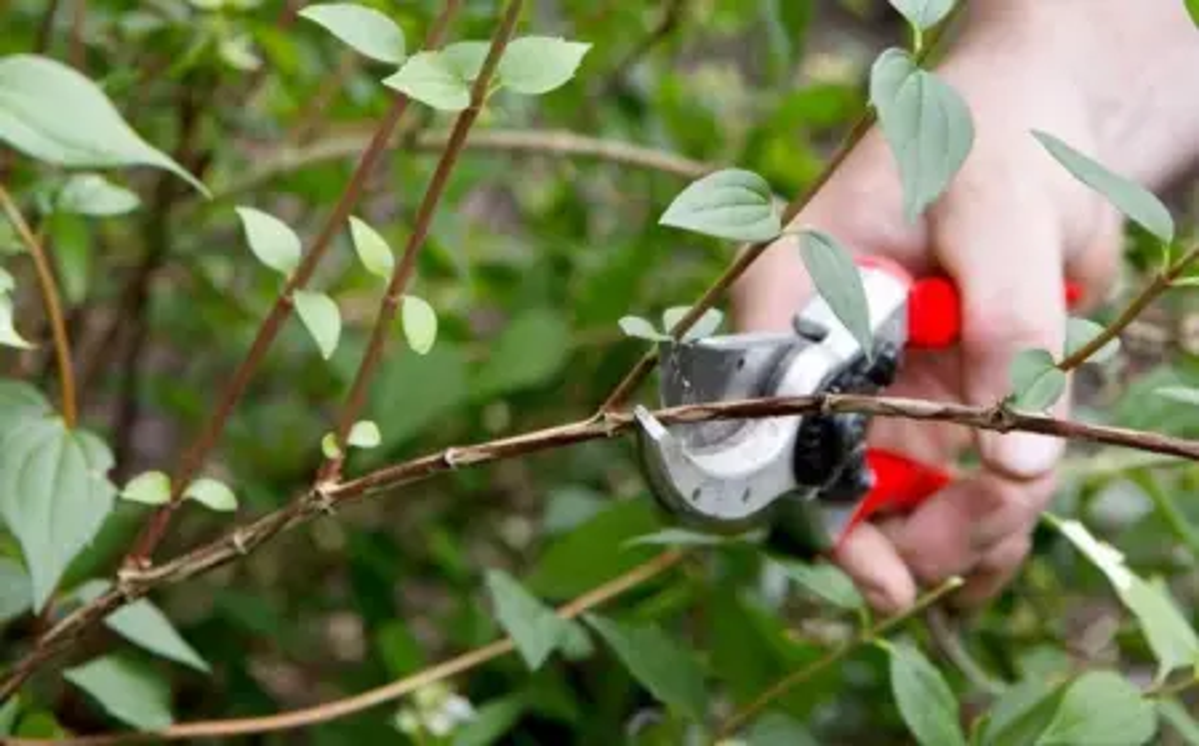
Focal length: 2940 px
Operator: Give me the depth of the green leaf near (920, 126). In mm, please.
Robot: 694 mm.
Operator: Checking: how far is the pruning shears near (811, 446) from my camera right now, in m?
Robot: 0.875 m.
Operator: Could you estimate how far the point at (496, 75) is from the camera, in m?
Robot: 0.728 m.
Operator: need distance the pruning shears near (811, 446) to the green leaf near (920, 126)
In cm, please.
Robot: 19.8 cm.
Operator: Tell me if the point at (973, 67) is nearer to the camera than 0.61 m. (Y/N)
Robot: N.
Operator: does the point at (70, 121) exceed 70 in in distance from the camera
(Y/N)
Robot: N.
